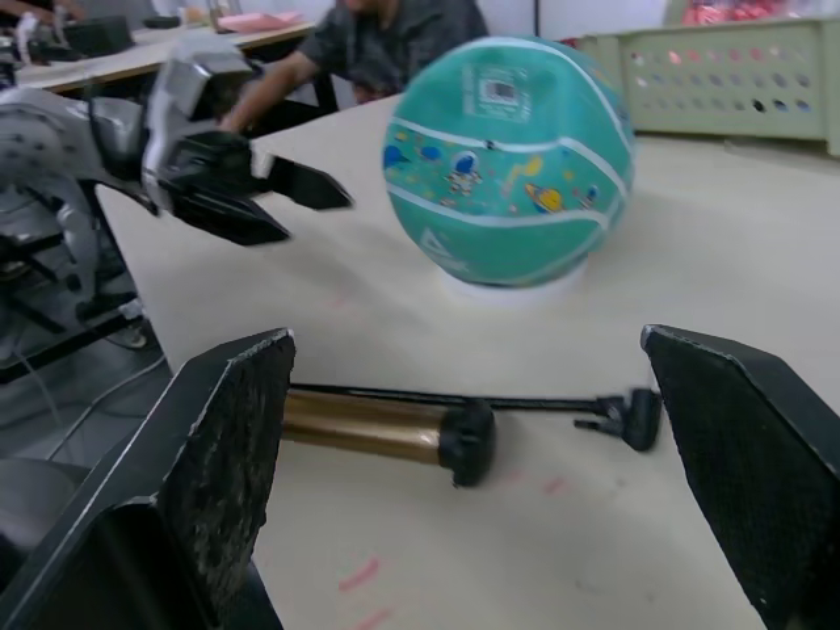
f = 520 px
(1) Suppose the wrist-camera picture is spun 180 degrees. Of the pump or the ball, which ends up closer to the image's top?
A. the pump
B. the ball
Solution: A
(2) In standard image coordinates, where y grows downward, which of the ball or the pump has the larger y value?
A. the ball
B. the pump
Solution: B
